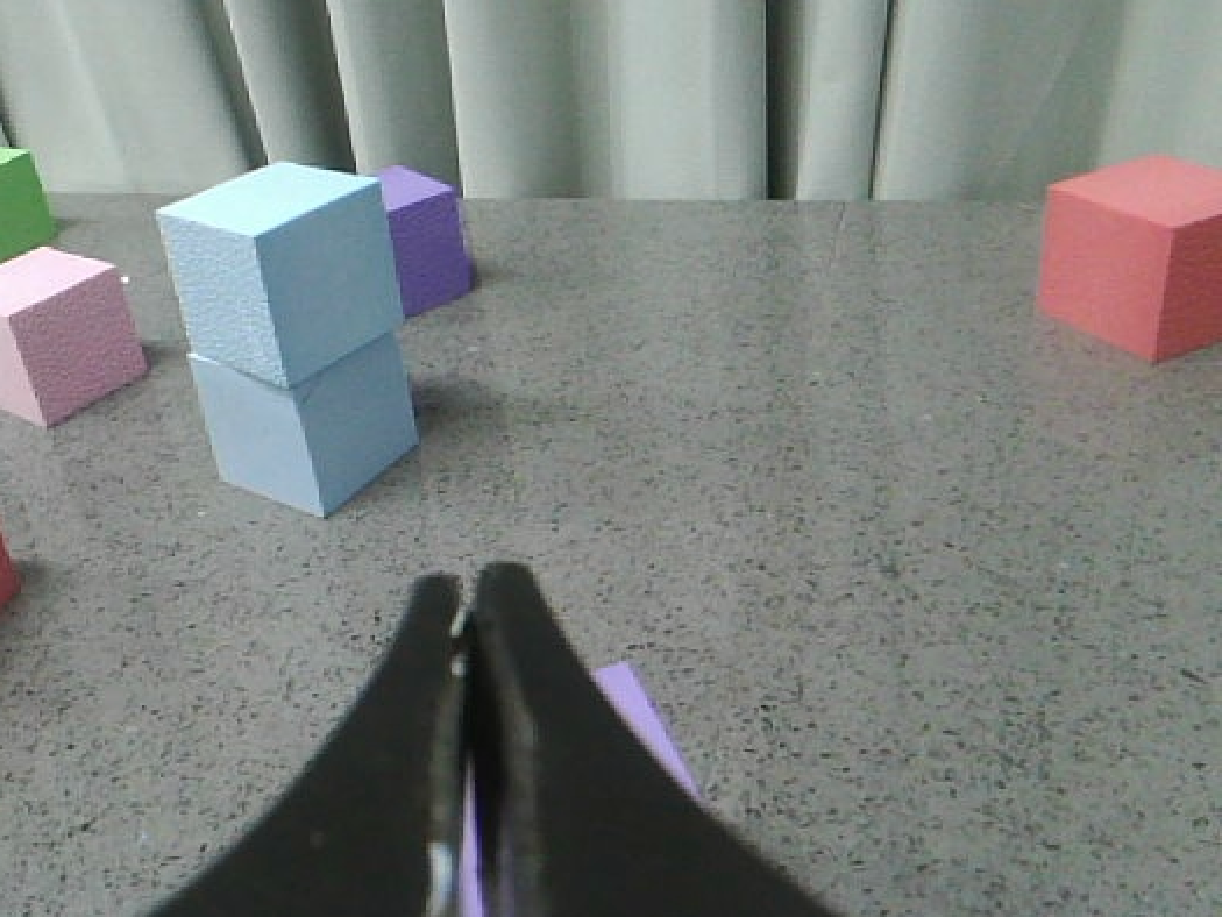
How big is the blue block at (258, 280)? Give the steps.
Actual span ≈ 8.2 cm
Edge pixels: (179, 301), (391, 246)
Apparent span = √((391 - 179)² + (301 - 246)²) = 219 px
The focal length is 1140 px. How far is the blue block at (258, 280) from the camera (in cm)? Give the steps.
Distance from the camera = focal length · actual span / apparent span = 1140 · 8.2 / 219 = 42.7 cm
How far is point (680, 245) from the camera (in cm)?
62.7
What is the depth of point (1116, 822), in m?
0.287
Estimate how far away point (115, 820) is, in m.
0.330
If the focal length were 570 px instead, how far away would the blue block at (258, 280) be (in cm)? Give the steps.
Distance from the camera = focal length · actual span / apparent span = 570 · 8.2 / 219 = 21.3 cm
